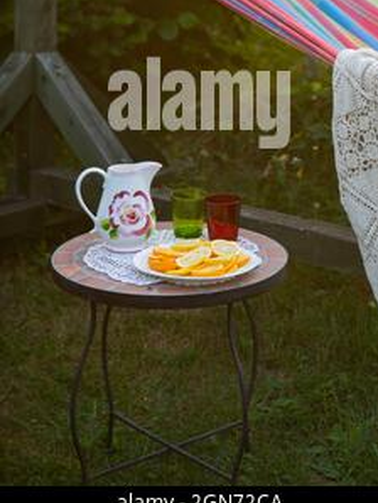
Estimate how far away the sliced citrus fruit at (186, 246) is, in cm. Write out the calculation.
Edges: (170, 245), (199, 244)
Actual size ≈ 4.8 cm
Apparent size = √((199 - 170)² + (245 - 244)²) = 29 px
Focal length ≈ 1150 px
Depth = focal length × actual size / apparent size = 1150 × 4.8 / 29 = 190.3 cm
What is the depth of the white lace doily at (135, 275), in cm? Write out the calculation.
Edges: (90, 269), (253, 242)
Actual size ≈ 28.1 cm
Apparent size = √((253 - 90)² + (269 - 242)²) = 165 px
Depth = focal length × actual size / apparent size = 1150 × 28.1 / 165 = 195.8 cm
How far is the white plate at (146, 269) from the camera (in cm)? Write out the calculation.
Edges: (133, 262), (261, 263)
Actual size ≈ 20.6 cm
Apparent size = √((261 - 133)² + (263 - 262)²) = 128 px
Depth = focal length × actual size / apparent size = 1150 × 20.6 / 128 = 185.1 cm
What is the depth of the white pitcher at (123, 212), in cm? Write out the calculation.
Edges: (119, 163), (119, 251)
Actual size ≈ 15.4 cm
Apparent size = 251 - 163 = 88 px
Depth = focal length × actual size / apparent size = 1150 × 15.4 / 88 = 201.2 cm
